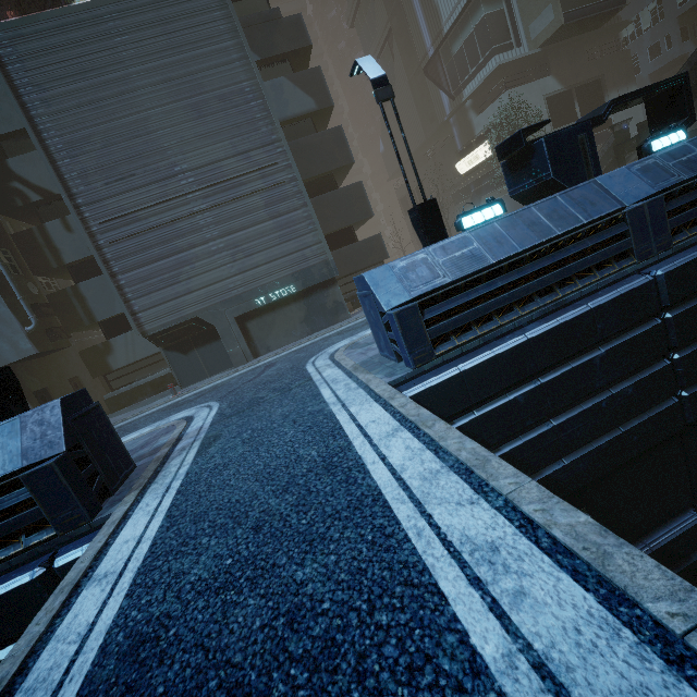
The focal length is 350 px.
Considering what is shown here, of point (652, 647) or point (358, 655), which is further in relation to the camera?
point (358, 655)

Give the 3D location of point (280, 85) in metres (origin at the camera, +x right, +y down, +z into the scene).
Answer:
(-3.51, -13.55, 17.95)

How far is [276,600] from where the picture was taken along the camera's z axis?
9.00 ft

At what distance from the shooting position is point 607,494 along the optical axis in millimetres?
7773

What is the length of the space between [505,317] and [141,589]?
22.9ft

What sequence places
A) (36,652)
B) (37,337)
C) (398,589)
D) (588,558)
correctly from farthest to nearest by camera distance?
(37,337) → (36,652) → (398,589) → (588,558)

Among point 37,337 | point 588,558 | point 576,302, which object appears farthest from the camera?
point 37,337

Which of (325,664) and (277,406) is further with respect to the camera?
(277,406)

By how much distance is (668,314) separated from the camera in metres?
7.35

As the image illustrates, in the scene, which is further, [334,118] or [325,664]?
[334,118]

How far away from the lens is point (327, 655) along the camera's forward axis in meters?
2.19

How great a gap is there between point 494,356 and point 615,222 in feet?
14.0

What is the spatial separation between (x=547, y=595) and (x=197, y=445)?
6.88 meters

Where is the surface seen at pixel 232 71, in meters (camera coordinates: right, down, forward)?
(-4.91, -11.74, 14.76)

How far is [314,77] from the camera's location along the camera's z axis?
1827 cm

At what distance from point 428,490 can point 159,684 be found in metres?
2.46

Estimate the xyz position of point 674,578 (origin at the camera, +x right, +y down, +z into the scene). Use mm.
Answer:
(1728, 1221, 1847)

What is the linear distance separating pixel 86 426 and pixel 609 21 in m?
43.0

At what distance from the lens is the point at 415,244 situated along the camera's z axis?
5044 centimetres

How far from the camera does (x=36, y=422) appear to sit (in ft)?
19.2

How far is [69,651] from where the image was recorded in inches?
122

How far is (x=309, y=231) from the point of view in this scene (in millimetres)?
16234

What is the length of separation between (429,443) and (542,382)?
395 cm
